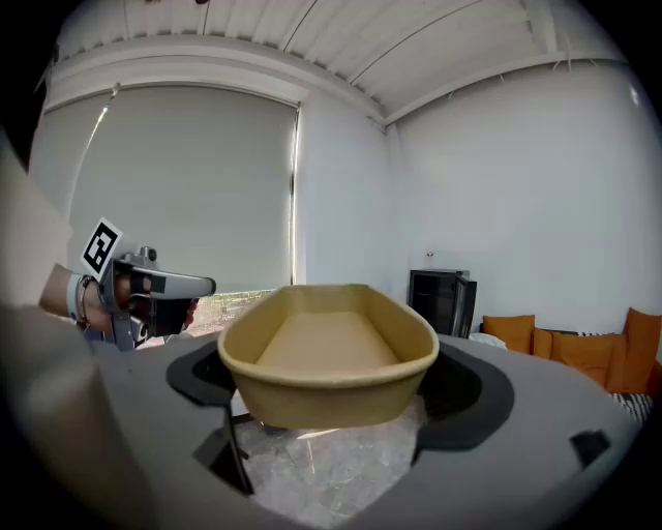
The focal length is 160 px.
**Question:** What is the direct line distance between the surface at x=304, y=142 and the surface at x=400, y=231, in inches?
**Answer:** Best guess: 48.4 inches.

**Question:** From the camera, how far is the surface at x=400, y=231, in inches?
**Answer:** Roughly 60.8 inches.

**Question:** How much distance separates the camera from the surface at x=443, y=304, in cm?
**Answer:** 101.4 centimeters.

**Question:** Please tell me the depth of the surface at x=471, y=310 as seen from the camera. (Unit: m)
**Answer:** I'd estimate 0.521 meters.

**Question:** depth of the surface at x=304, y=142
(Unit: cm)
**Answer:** I'd say 104.8 centimeters.

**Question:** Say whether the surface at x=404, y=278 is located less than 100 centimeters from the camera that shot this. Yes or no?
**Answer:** No

